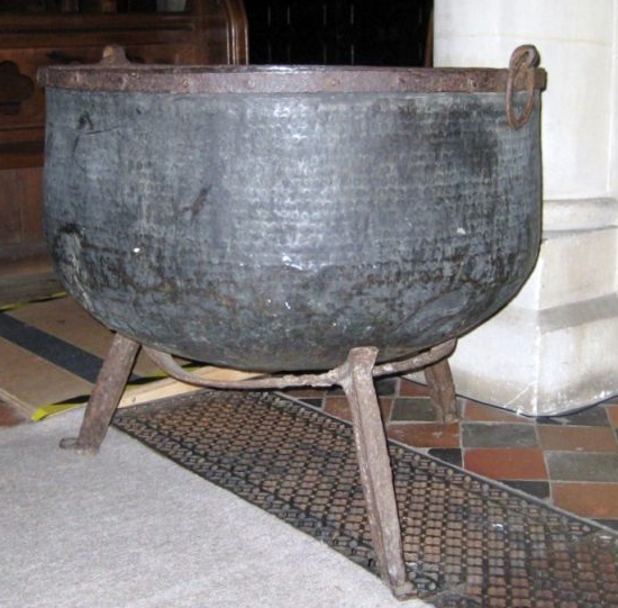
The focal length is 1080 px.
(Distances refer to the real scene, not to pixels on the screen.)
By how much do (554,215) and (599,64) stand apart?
305mm

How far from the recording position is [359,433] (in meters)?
1.49

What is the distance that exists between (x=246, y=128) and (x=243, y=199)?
0.29ft

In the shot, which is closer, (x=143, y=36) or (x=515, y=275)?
(x=515, y=275)

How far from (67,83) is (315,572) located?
77 cm

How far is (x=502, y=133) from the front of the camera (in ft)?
4.90

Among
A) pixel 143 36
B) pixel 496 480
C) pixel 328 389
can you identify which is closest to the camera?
pixel 496 480

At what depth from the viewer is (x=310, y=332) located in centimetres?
143

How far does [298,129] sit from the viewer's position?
1.34m

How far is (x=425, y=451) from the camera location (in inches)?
76.9

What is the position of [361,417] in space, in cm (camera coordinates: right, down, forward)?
(7, 16, 149)

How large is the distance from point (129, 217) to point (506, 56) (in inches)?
35.9

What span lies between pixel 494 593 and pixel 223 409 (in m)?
0.84

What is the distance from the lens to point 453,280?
1.47m

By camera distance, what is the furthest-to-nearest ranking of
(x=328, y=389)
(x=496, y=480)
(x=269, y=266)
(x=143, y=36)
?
(x=143, y=36)
(x=328, y=389)
(x=496, y=480)
(x=269, y=266)

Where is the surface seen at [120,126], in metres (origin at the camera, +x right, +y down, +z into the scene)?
(-0.25, -0.24, 1.44)

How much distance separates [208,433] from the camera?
2.02m

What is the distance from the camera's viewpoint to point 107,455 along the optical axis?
1907mm

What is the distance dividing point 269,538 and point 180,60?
2.14 m

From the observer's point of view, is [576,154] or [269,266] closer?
[269,266]

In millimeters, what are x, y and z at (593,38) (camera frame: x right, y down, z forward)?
(549, -511, 2079)

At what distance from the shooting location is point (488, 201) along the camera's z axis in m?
1.48

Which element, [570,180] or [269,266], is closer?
[269,266]
